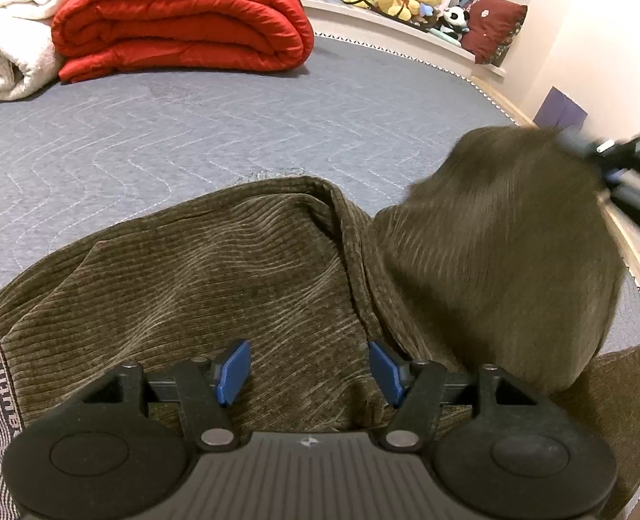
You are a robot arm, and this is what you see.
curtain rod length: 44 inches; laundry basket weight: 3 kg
**What is the distance between the camera and the folded red quilt at (x=181, y=31)? I need it in centimeters. Answer in JSON.**
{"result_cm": 44.9}

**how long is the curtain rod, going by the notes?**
44 inches

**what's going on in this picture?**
a gripper with blue-tipped fingers is over a dark olive-brown ribbed cloth on a grey quilted surface, with folded bedding and some plush toys in the background.

**Tell me which of the dark red cushion at (x=493, y=34) and the grey quilted mat at (x=193, y=128) is more distant from the lens. Answer in JSON.**
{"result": "dark red cushion"}

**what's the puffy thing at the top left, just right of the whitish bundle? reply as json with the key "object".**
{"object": "folded red quilt"}

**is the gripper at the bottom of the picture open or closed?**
it's open

